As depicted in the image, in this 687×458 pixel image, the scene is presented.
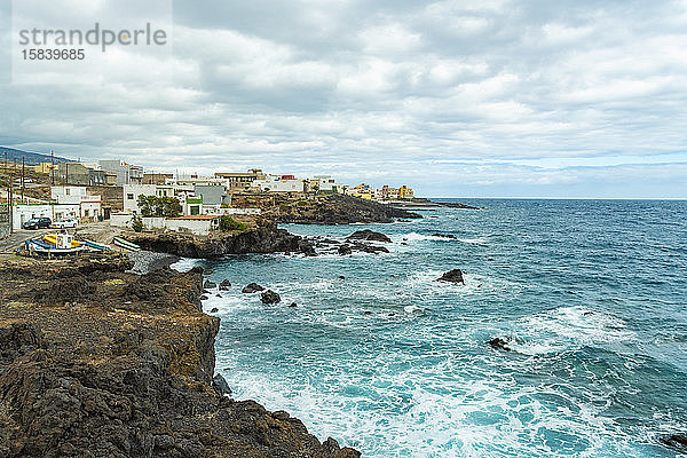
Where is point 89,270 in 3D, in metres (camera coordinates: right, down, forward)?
(-14.72, 2.43, 25.61)

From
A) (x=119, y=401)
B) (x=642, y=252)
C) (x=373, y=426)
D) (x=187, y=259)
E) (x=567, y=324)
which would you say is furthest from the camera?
(x=642, y=252)

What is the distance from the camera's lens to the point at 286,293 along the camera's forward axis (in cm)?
3325

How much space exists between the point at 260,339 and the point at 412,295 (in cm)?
1385

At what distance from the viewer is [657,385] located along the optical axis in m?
18.3

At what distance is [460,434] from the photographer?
1459 cm

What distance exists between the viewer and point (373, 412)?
52.0 feet

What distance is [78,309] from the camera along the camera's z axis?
17.0 meters

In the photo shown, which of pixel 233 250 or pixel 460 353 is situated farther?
pixel 233 250

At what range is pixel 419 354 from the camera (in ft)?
70.5

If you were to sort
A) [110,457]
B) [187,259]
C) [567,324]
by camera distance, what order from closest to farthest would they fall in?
[110,457] < [567,324] < [187,259]

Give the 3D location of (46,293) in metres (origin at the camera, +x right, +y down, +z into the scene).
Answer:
(-12.55, 2.73, 18.64)

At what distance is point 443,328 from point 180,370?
16.5 metres

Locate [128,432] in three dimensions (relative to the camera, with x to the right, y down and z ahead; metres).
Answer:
(-3.73, 3.53, 7.66)

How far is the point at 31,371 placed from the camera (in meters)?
8.41

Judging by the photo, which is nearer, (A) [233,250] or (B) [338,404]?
(B) [338,404]

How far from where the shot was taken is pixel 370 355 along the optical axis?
69.8ft

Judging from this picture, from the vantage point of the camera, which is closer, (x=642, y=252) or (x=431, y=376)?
(x=431, y=376)

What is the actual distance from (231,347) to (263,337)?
2033 mm

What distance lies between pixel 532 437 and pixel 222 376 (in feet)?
39.1

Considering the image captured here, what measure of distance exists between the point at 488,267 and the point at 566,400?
3031cm

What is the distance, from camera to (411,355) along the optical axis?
70.0 ft

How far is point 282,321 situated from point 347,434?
12.5 metres
